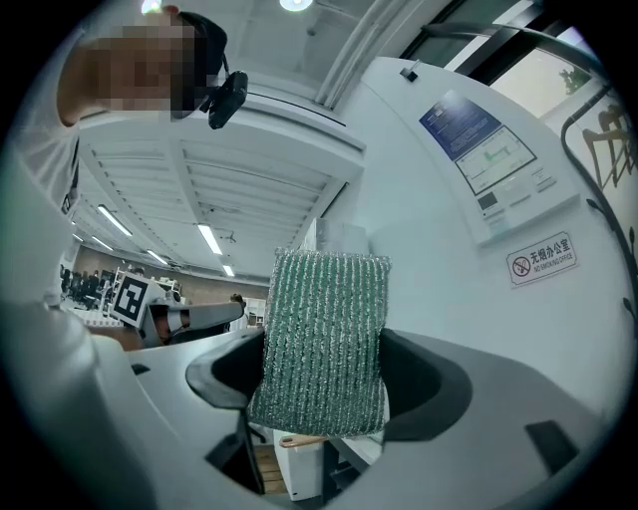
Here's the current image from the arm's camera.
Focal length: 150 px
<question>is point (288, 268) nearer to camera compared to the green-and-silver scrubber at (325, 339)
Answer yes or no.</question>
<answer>No</answer>
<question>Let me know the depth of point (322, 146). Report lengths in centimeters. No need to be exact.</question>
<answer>I'd estimate 109 centimeters.</answer>
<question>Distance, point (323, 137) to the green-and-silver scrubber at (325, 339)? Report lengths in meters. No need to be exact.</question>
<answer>Just about 1.55 meters.</answer>
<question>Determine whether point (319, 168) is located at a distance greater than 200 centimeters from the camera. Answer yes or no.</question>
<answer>No</answer>
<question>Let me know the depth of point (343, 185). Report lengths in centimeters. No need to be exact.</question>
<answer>151 centimeters, roughly.</answer>
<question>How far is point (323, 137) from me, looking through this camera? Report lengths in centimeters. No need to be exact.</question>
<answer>116 centimeters, roughly.</answer>
